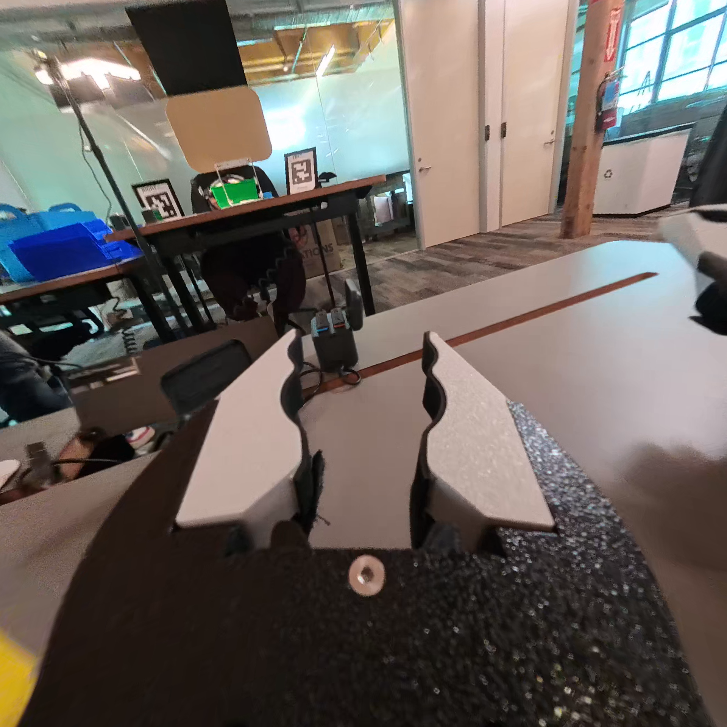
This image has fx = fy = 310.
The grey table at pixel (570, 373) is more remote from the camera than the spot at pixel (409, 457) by 5 cm.
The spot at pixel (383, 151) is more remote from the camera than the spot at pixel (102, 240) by 216 cm.
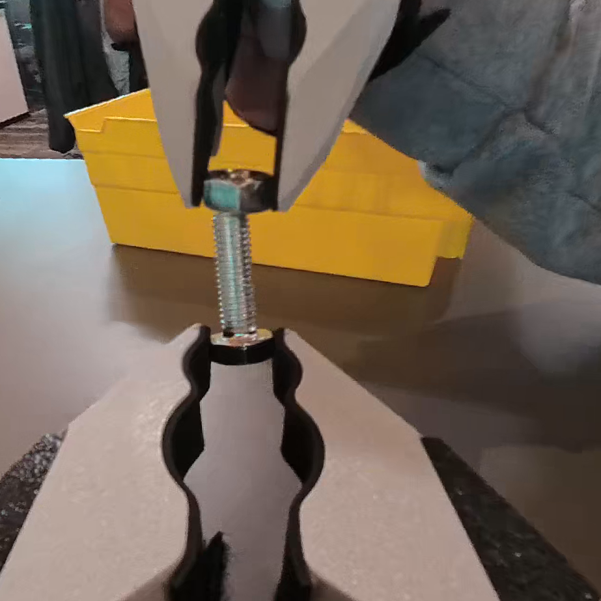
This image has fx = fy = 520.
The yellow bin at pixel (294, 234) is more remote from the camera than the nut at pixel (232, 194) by 27 cm.
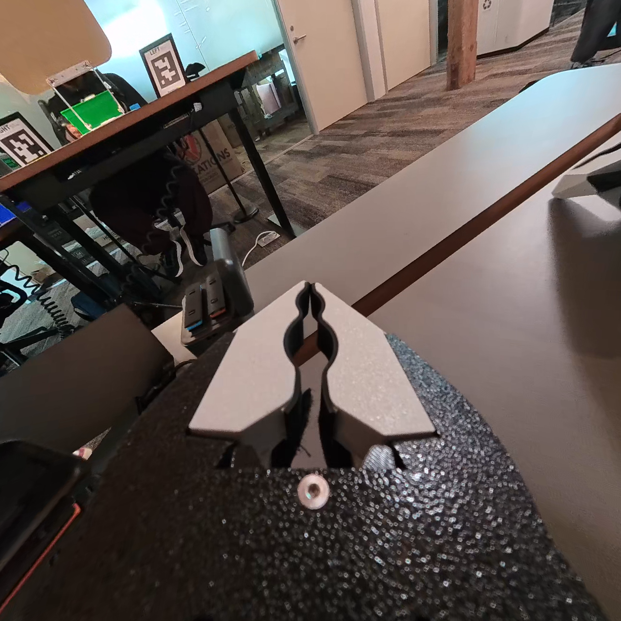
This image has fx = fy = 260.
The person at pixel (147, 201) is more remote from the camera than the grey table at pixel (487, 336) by 112 cm.
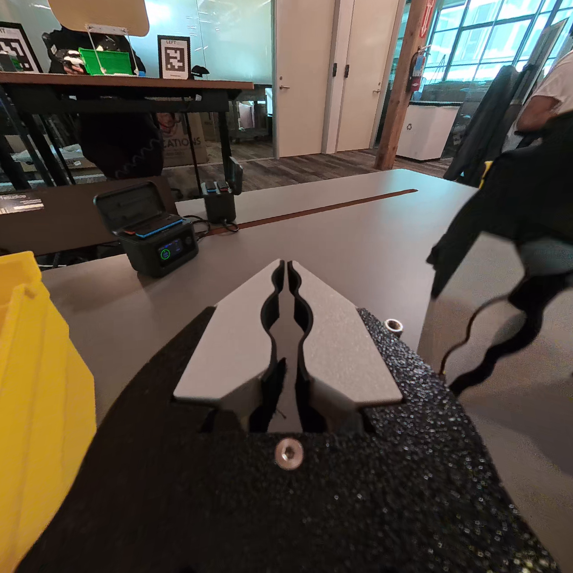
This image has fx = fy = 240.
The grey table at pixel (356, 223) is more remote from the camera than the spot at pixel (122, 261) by 11 cm.
